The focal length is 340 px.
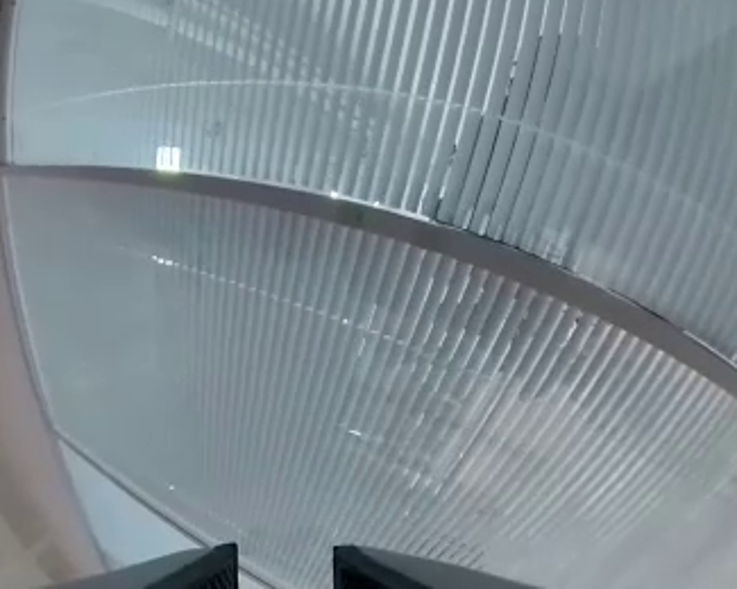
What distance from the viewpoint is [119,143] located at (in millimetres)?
556

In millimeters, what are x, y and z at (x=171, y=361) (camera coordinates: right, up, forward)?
(-437, -138, 670)

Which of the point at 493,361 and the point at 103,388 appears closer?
the point at 493,361

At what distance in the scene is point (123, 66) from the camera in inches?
20.31

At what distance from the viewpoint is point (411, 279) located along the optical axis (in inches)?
18.88

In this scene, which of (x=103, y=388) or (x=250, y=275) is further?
(x=103, y=388)

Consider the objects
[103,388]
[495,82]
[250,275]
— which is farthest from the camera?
[103,388]

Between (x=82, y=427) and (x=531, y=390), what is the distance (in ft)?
4.768

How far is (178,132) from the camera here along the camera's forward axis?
521 millimetres

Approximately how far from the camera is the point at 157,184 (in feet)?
1.836

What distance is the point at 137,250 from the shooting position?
616mm

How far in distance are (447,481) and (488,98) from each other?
1.811 ft

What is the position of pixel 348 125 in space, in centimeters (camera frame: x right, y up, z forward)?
(-1.9, 22.4, 45.3)

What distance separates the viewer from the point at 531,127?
0.396 metres

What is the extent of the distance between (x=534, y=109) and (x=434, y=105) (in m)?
0.114

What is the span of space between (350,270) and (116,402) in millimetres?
851

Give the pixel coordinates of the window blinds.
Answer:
(459, 223)

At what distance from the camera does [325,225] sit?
1.624 ft
